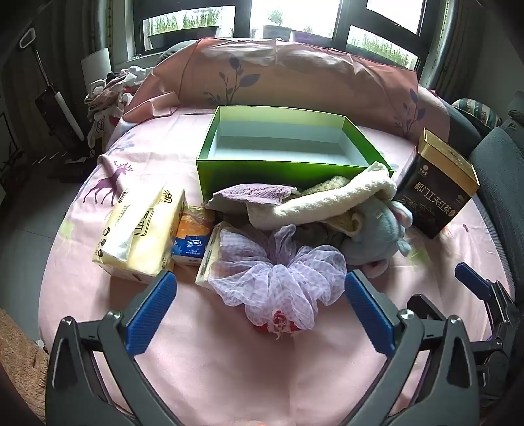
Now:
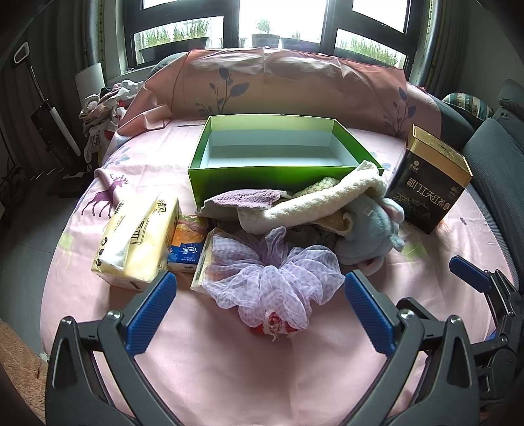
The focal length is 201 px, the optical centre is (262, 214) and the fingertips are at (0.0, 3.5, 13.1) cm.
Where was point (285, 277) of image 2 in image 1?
[295, 277]
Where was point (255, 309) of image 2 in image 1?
[264, 308]
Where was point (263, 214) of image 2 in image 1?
[273, 211]
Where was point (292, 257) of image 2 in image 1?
[301, 256]
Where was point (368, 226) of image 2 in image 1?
[377, 229]
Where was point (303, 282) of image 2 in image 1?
[312, 283]
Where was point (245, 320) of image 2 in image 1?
[251, 319]
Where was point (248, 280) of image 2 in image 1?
[256, 278]
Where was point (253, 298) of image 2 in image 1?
[262, 297]
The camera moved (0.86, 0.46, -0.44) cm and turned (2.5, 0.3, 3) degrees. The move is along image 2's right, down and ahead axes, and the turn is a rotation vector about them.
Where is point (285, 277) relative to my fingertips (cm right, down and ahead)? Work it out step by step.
In image 1: (295, 277)
Lens distortion: small
With the camera's turn undone = (295, 277) rotated by (-2.5, -0.3, -3) degrees = (298, 285)
Parallax in x = 298 - 285 = 13 px
Pixels from centre = 298 - 262 = 36 px
Depth = (focal length * move right - pixels from centre * move ahead) / parallax = (201 * 0.86 - 36 * (-0.44)) / 13 = (172.86 - (-15.84)) / 13 = 188.7 / 13 = 14.5 cm
Right of the camera: about 1.7 cm
Down from the camera: about 4.7 cm
From the fingertips = (right, down, depth) - fingertips = (1.7, 4.7, 14.5) - (0.0, 3.5, 13.1) = (1.7, 1.2, 1.4) cm
Between the fingers? maybe
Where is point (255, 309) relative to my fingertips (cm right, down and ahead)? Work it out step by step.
In image 1: (264, 308)
Lens distortion: small
With the camera's turn undone = (264, 308) rotated by (-2.5, -0.3, -3) degrees = (268, 319)
Parallax in x = 268 - 255 = 13 px
Pixels from centre = 268 - 262 = 6 px
Depth = (focal length * move right - pixels from centre * move ahead) / parallax = (201 * 0.86 - 6 * (-0.44)) / 13 = (172.86 - (-2.64)) / 13 = 175.5 / 13 = 13.5 cm
Right of the camera: about -0.5 cm
Down from the camera: about 6.9 cm
From the fingertips = (right, down, depth) - fingertips = (-0.5, 6.9, 13.5) - (0.0, 3.5, 13.1) = (-0.5, 3.4, 0.4) cm
Between the fingers? no
